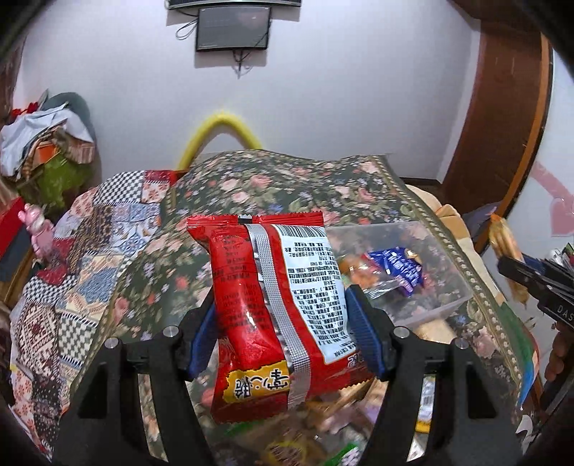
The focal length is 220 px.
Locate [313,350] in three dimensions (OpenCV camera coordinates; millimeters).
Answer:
(10, 48, 80)

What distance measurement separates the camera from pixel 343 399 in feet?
0.525

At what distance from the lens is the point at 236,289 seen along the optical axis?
8.8cm

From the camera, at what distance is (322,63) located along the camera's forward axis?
1.061 m

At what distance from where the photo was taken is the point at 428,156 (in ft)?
5.750

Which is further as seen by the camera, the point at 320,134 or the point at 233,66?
the point at 320,134

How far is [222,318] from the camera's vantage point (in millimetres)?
83

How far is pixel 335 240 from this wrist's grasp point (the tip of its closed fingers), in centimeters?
19.3

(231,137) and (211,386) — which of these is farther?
(231,137)

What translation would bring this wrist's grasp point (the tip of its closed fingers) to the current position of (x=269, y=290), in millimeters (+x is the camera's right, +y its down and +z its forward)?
(-7, -9, -38)

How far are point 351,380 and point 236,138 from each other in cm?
140.9

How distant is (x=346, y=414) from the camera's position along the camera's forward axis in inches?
6.53

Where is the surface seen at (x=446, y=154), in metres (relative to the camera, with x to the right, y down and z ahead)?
(1.648, -0.804, 1.745)

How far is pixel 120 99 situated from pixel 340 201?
55.03 inches

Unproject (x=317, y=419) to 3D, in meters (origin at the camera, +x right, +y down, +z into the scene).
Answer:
(0.027, 0.172, 0.146)

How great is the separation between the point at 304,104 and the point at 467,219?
1.555m

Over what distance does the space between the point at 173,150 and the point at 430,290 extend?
145.6 cm

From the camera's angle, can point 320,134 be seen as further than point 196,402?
Yes

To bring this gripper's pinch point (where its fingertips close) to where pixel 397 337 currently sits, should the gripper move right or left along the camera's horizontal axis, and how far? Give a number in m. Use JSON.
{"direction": "right", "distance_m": 0.042}

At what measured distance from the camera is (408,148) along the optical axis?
5.381 feet

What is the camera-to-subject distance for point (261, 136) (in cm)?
131.5

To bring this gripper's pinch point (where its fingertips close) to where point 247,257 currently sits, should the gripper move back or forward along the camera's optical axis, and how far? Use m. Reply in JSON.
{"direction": "back", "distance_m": 0.032}

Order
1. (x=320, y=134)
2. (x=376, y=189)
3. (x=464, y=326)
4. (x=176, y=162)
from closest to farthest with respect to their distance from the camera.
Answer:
(x=464, y=326) < (x=376, y=189) < (x=176, y=162) < (x=320, y=134)

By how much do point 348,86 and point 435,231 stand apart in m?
1.246

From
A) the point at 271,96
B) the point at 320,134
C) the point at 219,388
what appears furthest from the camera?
the point at 320,134

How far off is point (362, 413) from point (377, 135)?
5.753 feet

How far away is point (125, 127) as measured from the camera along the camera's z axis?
0.981 meters
